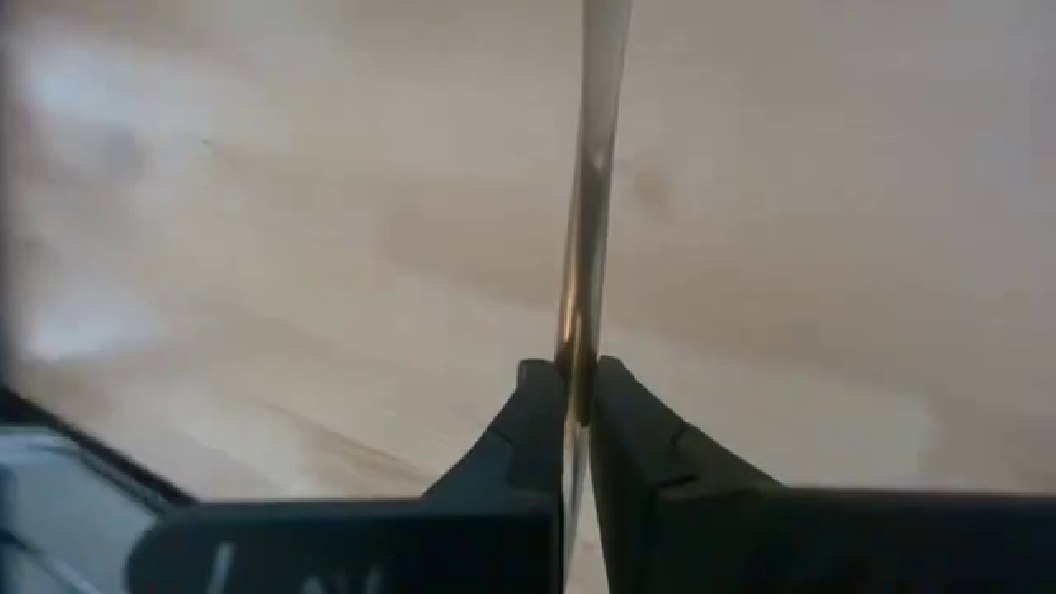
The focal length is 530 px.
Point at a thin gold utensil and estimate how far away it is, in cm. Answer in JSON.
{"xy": [593, 150], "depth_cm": 20.0}
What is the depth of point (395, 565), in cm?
3.5
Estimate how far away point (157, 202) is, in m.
0.353
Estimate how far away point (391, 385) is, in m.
0.264
